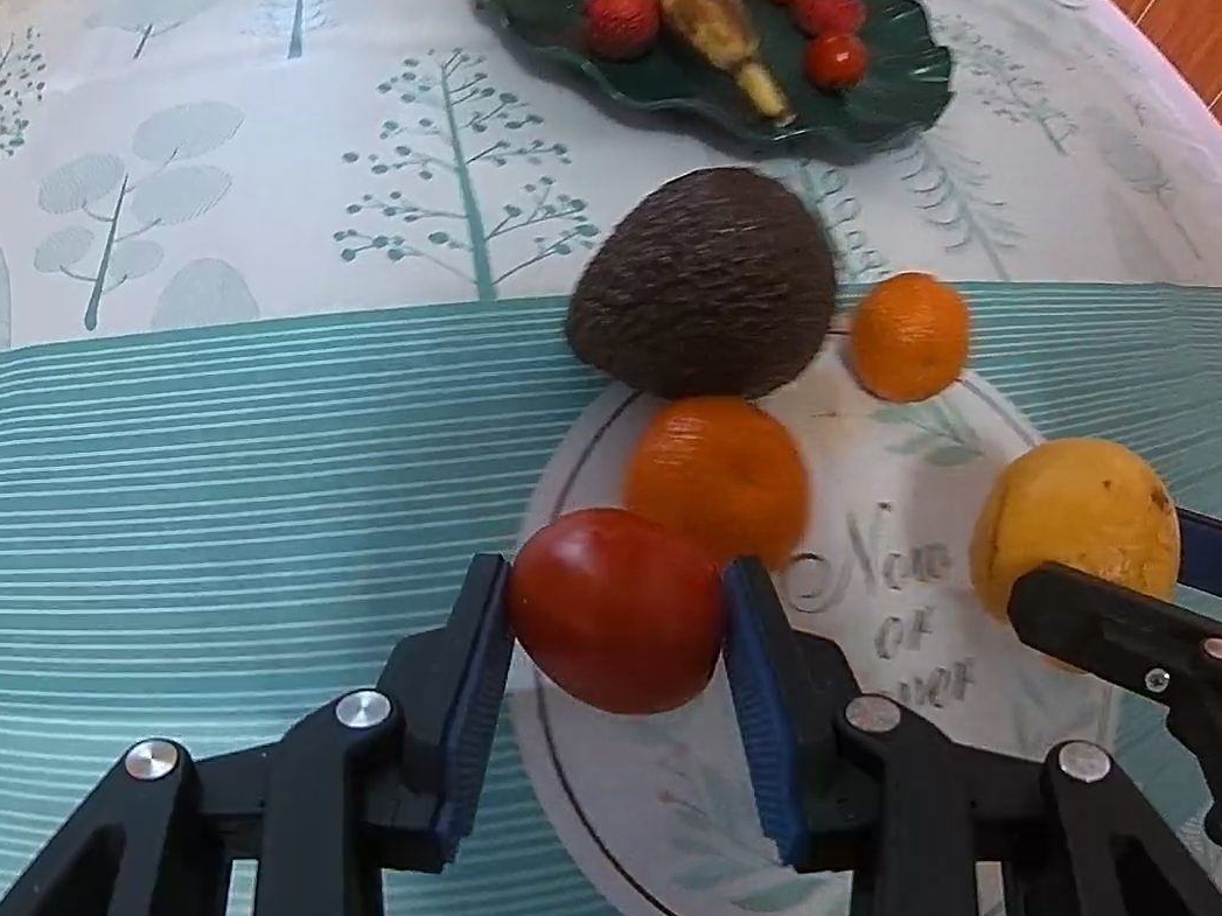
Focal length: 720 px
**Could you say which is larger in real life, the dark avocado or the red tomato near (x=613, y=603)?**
The dark avocado.

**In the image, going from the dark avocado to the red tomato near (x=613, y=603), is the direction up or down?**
Down.

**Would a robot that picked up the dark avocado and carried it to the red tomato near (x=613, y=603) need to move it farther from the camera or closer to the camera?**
Closer.

